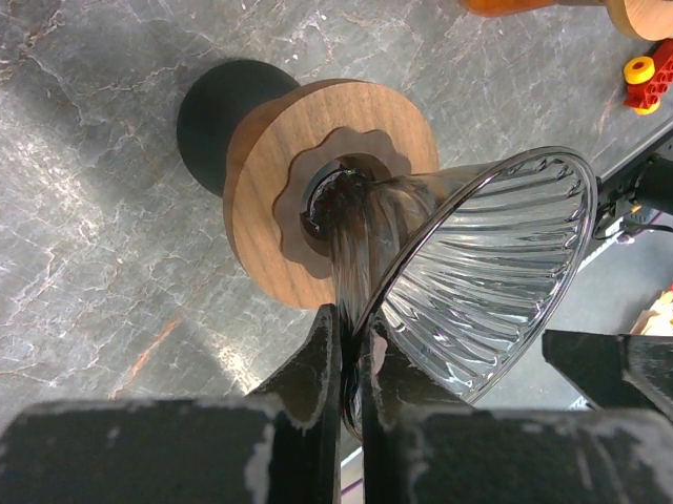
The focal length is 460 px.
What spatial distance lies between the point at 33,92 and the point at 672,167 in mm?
639

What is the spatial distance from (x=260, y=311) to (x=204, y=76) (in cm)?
18.6

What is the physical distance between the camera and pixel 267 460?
0.034m

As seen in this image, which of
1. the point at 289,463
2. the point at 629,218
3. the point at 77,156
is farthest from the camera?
the point at 629,218

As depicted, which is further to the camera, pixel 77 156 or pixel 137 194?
pixel 137 194

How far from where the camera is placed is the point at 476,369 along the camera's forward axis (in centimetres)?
17.9

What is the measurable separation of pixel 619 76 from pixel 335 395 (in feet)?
1.784

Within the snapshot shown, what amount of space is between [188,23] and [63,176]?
113 millimetres

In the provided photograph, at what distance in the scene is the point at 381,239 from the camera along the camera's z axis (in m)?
0.136

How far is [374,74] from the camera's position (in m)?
0.332

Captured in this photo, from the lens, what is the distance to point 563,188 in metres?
0.154

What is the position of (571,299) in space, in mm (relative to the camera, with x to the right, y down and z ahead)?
(338, 69, 635)

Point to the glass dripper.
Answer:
(494, 264)

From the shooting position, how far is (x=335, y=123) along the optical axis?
0.172 metres

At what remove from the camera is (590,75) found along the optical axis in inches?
17.64

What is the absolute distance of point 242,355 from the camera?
15.24 inches

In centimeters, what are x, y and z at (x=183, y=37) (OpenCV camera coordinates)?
(-8.7, -12.3, 26.4)
